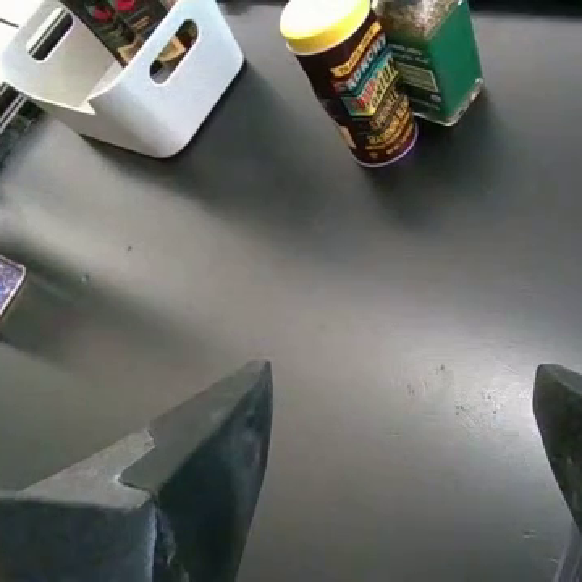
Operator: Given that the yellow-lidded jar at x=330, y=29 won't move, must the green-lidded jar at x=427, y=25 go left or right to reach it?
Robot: left
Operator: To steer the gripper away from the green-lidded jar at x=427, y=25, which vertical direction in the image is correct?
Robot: down
